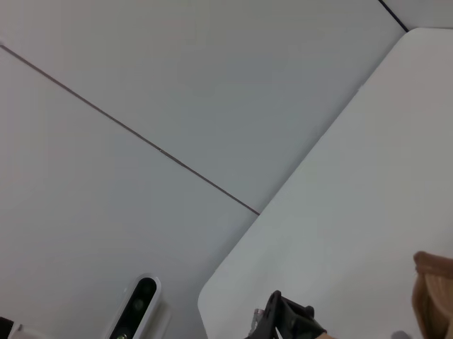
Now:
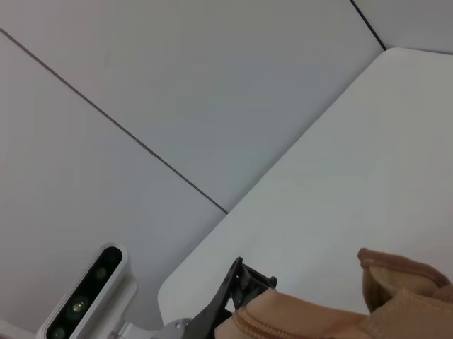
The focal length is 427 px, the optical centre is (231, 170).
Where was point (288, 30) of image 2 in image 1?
[303, 23]
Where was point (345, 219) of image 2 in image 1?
[381, 215]
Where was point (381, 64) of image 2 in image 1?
[403, 47]
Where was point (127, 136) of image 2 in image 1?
[150, 148]
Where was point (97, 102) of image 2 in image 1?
[118, 118]
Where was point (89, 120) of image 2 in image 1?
[112, 137]
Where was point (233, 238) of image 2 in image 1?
[267, 240]
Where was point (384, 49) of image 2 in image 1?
[406, 30]
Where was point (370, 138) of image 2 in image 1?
[399, 126]
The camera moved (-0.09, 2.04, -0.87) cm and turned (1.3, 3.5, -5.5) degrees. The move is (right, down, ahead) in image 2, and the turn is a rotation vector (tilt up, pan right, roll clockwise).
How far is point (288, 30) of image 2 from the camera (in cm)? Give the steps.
In image 1: (303, 23)
Lens distortion: small
Without the rotation = (303, 23) rotated by (-1.3, -3.5, 5.5) degrees = (289, 41)
Parallax in y = 41 − 30 = 11 px
Pixels from centre = 41 − 170 = -129 px
Depth = (focal length × move down − pixels from centre × move ahead) ÷ parallax = (427 × 2.04 − (-129) × (-0.87)) ÷ 11 = (871.08 − 112.23) ÷ 11 = 758.85 ÷ 11 = 69.0 cm
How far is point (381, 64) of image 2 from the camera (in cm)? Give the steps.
In image 1: (403, 47)
Lens distortion: small
Without the rotation = (403, 47) rotated by (-1.3, -3.5, 5.5) degrees = (383, 75)
Parallax in y = 75 − 64 = 11 px
Pixels from centre = 75 − 170 = -95 px
Depth = (focal length × move down − pixels from centre × move ahead) ÷ parallax = (427 × 2.04 − (-95) × (-0.87)) ÷ 11 = (871.08 − 82.65) ÷ 11 = 788.43 ÷ 11 = 71.7 cm
